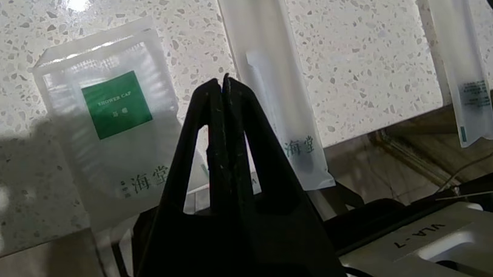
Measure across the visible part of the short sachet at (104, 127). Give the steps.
Actual span: about 6.3 cm
Edges: (61, 144), (177, 100)
Span in pixels = sqrt((177 - 61)^2 + (144 - 100)^2) = 124 px
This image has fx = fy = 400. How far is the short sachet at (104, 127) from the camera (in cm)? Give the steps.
Depth = focal length * actual span / span in pixels = 400 * 6.3 / 124 = 20.3 cm
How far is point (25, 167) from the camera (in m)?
0.199
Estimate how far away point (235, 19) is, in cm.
22.6
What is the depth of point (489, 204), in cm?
43.6
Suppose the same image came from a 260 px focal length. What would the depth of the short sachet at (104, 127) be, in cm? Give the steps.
Depth = focal length * actual span / span in pixels = 260 * 6.3 / 124 = 13.2 cm
